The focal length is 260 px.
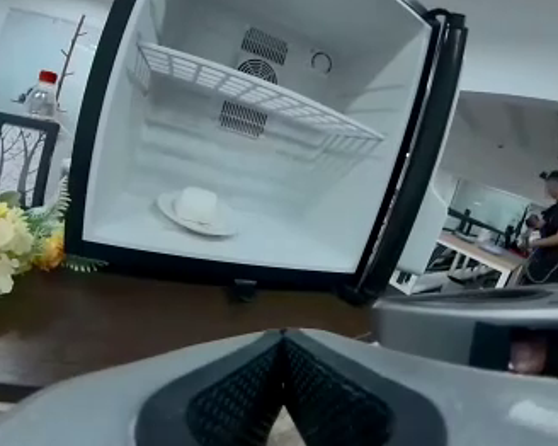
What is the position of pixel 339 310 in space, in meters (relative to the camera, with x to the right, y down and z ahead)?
(0.092, 0.136, 0.382)

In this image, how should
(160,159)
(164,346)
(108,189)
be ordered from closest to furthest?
(164,346) < (108,189) < (160,159)

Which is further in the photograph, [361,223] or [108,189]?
[361,223]

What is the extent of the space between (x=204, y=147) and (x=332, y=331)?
14.86 inches

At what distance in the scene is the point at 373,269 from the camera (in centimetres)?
39.2

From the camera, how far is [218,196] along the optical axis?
498 mm

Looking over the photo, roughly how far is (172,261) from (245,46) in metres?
0.398

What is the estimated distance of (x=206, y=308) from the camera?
29.6 cm

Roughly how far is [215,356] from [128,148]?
1.172 ft

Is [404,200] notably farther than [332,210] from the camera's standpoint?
No

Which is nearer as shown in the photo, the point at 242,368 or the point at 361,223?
the point at 242,368

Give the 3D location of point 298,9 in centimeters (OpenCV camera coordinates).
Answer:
(3.2, -37.0, 36.2)

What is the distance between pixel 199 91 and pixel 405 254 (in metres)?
0.459

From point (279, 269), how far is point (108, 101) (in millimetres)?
289

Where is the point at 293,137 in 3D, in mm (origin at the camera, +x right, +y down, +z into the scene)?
(29, -178, 513)

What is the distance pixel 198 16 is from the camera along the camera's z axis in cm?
37.0

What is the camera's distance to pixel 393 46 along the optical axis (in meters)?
0.359

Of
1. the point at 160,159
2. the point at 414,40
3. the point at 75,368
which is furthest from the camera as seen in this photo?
the point at 160,159

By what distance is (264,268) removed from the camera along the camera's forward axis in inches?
13.60

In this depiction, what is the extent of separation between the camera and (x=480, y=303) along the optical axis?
3.49 inches

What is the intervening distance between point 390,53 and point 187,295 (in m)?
0.495

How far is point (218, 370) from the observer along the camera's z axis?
0.077 metres

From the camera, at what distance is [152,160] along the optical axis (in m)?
0.431
